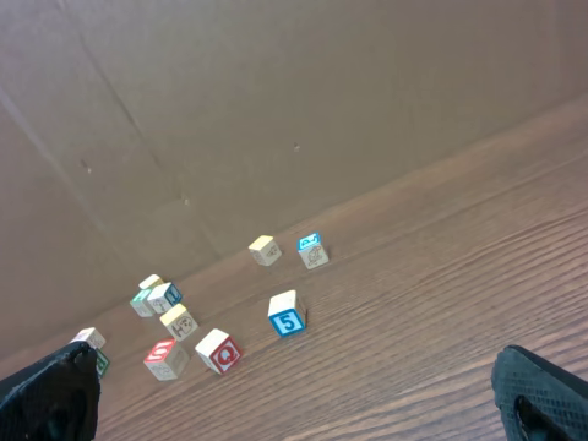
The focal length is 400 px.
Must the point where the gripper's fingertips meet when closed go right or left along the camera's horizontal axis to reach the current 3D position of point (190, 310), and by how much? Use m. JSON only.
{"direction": "left", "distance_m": 0.146}

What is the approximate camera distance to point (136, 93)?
557 mm

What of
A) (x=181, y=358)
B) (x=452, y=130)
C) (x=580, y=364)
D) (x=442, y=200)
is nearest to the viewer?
(x=580, y=364)

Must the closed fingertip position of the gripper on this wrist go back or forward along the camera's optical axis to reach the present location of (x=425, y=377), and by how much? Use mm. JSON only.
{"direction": "forward", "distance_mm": 197}

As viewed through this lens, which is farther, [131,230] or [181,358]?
[131,230]

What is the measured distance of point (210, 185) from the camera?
61.6 centimetres

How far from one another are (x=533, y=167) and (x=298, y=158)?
0.31 m

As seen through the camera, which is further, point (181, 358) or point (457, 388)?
point (181, 358)

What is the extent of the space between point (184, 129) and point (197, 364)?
326mm

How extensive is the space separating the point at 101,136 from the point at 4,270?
30.2 centimetres

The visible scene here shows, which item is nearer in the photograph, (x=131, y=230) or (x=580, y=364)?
(x=580, y=364)

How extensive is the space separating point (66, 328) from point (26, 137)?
1.115ft

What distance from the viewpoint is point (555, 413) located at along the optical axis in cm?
7.2

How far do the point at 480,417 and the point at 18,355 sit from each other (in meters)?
0.77

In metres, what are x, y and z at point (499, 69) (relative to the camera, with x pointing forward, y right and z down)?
(0.554, 0.293, -0.216)

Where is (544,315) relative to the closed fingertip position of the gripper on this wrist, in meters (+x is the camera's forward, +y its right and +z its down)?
(0.194, 0.184, 0.036)

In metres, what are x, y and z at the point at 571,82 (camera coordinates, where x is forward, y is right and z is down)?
(0.564, 0.406, -0.202)

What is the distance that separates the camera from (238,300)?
1.706ft

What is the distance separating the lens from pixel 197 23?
0.52 meters

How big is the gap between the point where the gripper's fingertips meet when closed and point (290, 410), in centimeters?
26.1

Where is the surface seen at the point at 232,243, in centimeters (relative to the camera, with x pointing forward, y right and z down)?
(65.9, -10.1, 3.7)

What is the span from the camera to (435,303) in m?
0.35

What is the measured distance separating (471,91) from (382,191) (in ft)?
0.63

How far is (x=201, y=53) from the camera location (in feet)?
1.76

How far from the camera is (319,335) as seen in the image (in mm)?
390

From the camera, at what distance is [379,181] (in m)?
0.62

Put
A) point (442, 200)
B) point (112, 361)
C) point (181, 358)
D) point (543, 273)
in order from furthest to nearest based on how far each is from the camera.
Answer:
point (112, 361), point (442, 200), point (181, 358), point (543, 273)
